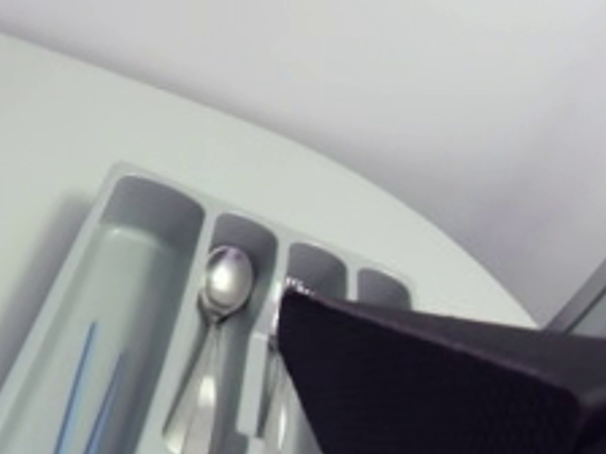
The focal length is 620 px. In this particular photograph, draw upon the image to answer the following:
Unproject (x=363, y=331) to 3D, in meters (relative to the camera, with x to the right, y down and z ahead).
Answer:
(0.009, 0.014, 0.086)

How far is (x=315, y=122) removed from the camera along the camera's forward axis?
0.79 metres

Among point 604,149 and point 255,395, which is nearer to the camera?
point 255,395

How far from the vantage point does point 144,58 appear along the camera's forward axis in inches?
28.11

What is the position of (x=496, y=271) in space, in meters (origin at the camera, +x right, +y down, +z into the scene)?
(0.319, 0.077, 0.968)

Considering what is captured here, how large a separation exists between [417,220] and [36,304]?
1.614 ft

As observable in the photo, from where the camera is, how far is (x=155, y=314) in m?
0.46

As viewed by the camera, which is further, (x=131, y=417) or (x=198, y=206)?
(x=198, y=206)

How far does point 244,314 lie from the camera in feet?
1.59

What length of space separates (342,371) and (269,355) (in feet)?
1.30

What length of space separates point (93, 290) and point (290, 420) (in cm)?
17.9

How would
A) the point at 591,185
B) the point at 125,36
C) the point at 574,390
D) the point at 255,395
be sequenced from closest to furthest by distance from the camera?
1. the point at 574,390
2. the point at 255,395
3. the point at 125,36
4. the point at 591,185

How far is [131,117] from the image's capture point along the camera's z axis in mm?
647

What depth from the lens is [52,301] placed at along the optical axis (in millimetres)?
357

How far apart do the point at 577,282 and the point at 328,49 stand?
0.61m

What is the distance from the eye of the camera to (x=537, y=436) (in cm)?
5.5

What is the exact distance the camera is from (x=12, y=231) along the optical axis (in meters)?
0.45

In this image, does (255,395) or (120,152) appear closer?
(255,395)

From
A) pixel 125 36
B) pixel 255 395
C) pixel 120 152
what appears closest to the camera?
pixel 255 395

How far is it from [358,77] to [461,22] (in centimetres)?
14.8

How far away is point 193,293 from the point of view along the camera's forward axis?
0.42 m

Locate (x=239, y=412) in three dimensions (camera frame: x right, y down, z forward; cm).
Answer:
(-3.7, 12.4, 40.2)

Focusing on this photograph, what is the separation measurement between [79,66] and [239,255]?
1.139ft
